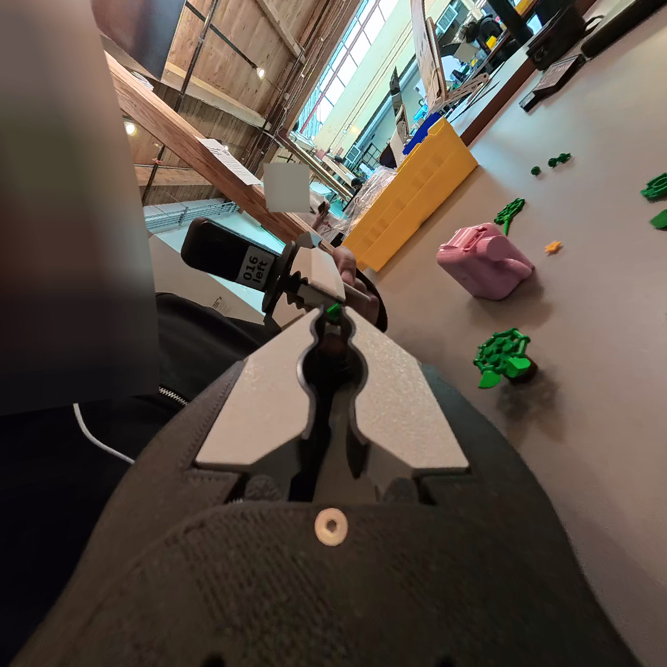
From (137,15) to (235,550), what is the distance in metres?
2.95

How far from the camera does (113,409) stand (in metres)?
0.23

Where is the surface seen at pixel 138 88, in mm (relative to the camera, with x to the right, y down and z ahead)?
(-1207, -1517, 1729)

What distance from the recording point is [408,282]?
0.41 m

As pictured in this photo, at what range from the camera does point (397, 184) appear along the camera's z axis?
20.70 inches

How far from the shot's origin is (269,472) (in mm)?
66

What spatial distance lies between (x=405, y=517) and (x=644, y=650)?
0.270 feet

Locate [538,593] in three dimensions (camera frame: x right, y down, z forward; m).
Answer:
(0.031, 0.039, 0.042)

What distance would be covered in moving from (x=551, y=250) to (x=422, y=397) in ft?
0.60

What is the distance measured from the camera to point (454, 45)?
3.55 meters

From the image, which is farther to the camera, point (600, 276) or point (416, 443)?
point (600, 276)

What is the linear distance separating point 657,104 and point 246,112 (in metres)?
5.75

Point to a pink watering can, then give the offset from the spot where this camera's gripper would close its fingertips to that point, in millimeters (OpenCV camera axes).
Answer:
(483, 267), offset (104, -31, 41)

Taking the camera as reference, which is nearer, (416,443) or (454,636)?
(454,636)

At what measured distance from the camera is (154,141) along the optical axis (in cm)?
355.9

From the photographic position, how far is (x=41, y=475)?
182 millimetres

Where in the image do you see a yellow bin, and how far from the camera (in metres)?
(408, 205), 0.543 metres

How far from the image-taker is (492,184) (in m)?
0.38
